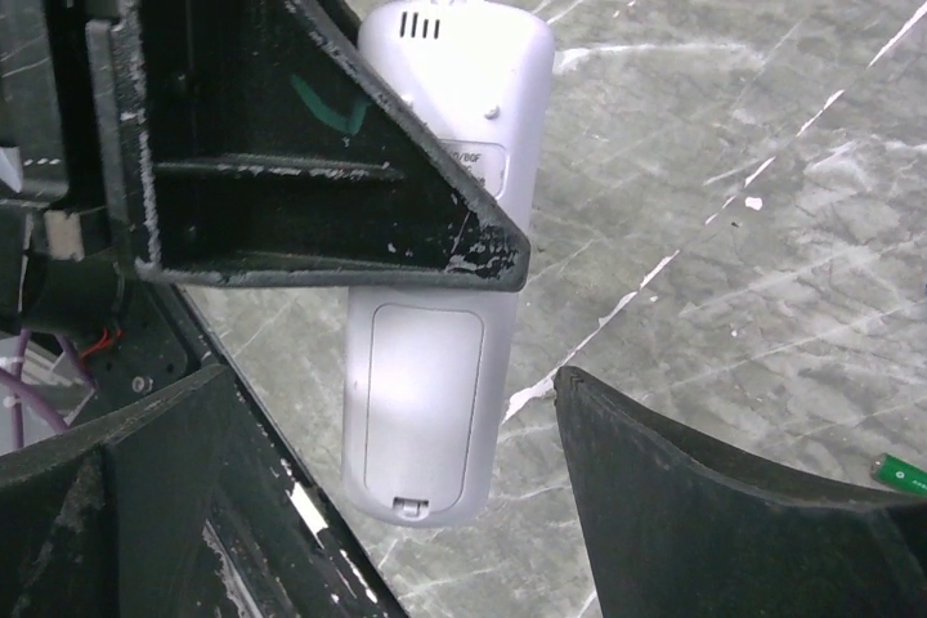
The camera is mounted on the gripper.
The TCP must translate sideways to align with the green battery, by 7.3 in to the right.
